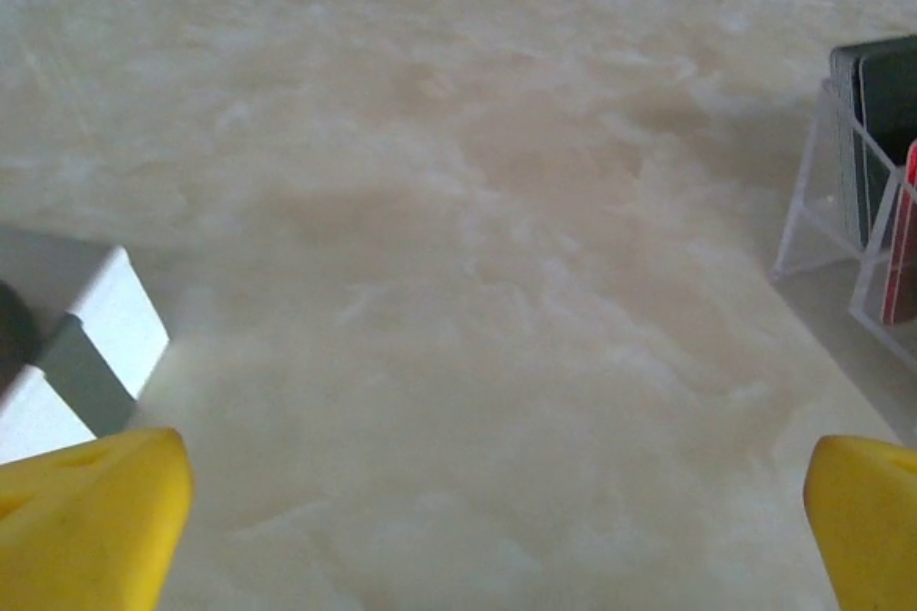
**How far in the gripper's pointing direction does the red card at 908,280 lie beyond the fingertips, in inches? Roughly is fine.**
about 3in

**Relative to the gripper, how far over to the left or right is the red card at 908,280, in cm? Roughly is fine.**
right by 11cm

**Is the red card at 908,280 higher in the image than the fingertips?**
yes

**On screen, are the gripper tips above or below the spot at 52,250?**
below

